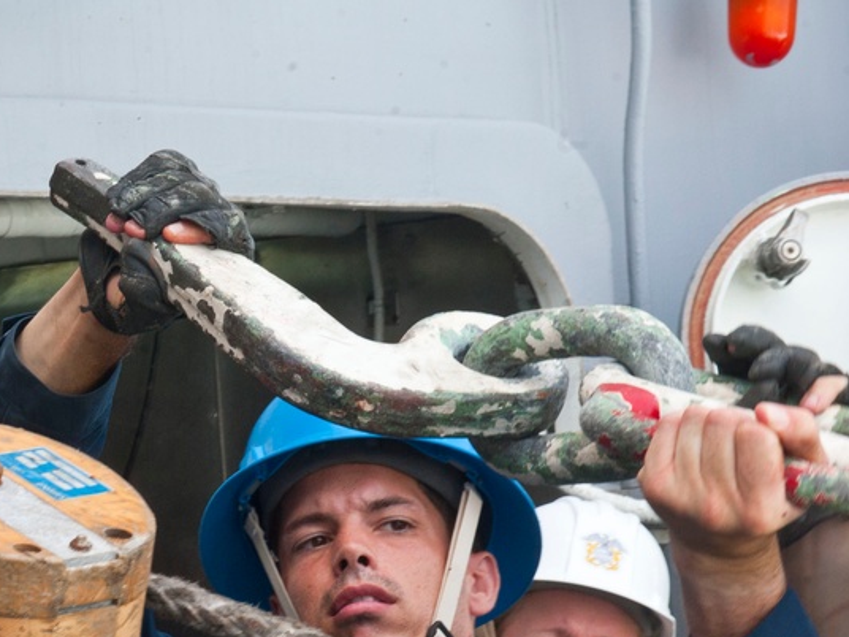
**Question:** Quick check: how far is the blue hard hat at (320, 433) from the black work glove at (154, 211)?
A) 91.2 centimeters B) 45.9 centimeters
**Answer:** B)

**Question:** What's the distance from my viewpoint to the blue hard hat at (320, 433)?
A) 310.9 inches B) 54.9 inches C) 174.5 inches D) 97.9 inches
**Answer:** D)

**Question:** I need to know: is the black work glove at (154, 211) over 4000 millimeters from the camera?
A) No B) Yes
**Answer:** A)

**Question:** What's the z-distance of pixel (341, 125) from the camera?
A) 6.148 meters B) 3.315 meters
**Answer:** B)

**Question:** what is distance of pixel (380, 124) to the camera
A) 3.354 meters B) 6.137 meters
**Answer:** A)

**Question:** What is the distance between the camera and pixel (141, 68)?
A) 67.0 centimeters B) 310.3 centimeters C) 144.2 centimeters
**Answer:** B)

